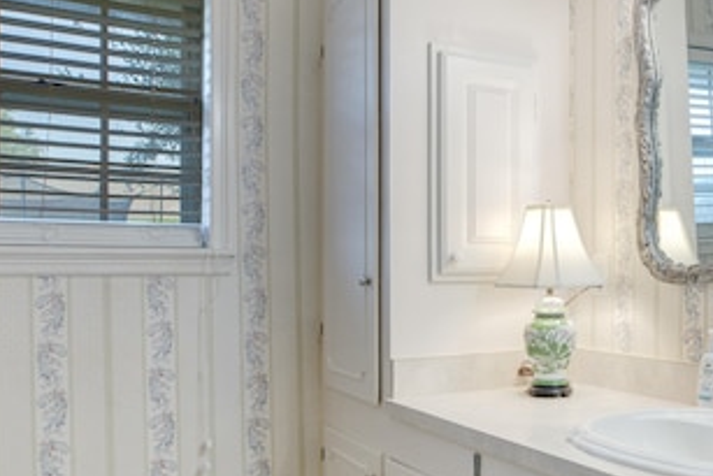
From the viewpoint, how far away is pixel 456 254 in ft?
7.00

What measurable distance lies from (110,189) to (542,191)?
125 cm

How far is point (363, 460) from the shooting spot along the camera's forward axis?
2.21 meters

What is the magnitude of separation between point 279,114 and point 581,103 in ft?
3.14

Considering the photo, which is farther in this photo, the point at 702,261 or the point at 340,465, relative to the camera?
the point at 340,465

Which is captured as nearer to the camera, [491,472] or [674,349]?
[491,472]

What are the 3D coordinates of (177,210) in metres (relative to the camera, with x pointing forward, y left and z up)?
(2.51, 0.52, 0.08)

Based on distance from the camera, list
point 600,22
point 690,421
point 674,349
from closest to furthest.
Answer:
point 690,421, point 674,349, point 600,22

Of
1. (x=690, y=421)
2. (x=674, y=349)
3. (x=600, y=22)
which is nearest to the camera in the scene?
(x=690, y=421)

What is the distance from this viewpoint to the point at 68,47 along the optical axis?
2426 mm

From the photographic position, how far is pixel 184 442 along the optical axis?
2.44m

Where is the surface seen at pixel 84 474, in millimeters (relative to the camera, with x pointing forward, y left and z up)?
(2334, 758, -681)

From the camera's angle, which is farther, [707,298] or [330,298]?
[330,298]

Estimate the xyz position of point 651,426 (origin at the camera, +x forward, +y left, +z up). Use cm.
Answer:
(160, -64, -41)

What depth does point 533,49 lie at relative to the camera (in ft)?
7.52

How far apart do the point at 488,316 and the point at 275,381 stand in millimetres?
766

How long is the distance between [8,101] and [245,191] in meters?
0.66

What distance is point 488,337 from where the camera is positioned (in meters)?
2.18

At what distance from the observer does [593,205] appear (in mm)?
2210

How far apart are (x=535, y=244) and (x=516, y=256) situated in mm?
63

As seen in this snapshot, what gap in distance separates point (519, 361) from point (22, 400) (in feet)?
4.50

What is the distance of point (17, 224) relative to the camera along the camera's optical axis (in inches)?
91.6

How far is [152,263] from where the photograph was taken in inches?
95.1
